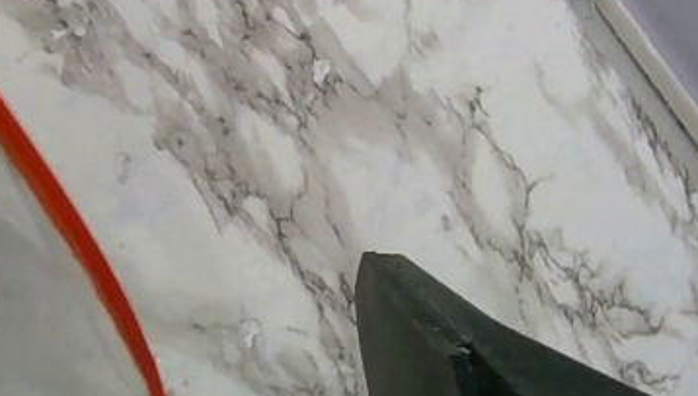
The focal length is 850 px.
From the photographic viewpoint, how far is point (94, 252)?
0.326 metres

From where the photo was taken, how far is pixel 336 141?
383 mm

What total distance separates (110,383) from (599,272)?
24.3 centimetres

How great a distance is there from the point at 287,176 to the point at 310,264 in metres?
0.039

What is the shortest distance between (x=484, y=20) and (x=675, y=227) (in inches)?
5.69

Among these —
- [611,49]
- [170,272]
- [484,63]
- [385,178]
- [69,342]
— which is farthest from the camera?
[611,49]

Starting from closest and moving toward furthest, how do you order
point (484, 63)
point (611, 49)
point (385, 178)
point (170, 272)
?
point (170, 272), point (385, 178), point (484, 63), point (611, 49)

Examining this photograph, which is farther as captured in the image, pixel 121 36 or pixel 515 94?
pixel 515 94

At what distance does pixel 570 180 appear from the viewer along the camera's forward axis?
43.8 cm

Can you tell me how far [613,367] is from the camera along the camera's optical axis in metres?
0.427

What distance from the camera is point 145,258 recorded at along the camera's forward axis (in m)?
0.335

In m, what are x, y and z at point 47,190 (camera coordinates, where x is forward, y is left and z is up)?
(0.322, 0.120, 0.003)

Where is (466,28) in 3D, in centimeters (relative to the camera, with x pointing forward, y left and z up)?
(42.8, -5.6, 8.4)

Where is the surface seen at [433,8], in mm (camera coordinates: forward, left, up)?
(421, -40, 93)

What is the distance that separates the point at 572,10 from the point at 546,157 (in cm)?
8.4

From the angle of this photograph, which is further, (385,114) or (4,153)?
(385,114)

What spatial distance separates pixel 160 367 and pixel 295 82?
13.8 cm

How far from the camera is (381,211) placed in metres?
0.387

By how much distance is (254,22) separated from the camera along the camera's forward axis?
1.234 ft

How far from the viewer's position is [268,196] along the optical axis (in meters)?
0.364

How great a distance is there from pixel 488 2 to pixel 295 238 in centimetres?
16.4

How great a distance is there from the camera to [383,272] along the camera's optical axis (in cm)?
13.4
